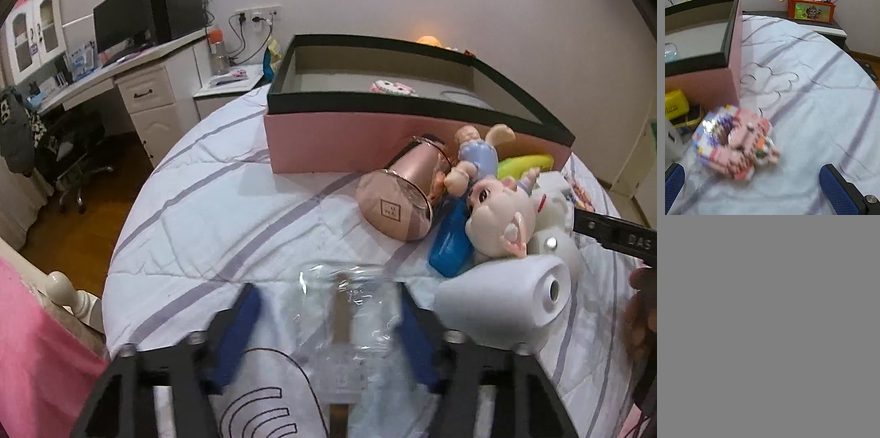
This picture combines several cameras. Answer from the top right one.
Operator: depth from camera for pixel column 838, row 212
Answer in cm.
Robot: around 7.5cm
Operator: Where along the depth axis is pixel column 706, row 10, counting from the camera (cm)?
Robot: around 25.3cm
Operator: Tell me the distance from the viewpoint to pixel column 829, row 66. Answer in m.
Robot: around 0.184m
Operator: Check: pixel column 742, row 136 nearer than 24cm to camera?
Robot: yes
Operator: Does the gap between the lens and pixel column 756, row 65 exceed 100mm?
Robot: yes
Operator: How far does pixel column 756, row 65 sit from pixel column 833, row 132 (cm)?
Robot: around 11.1cm
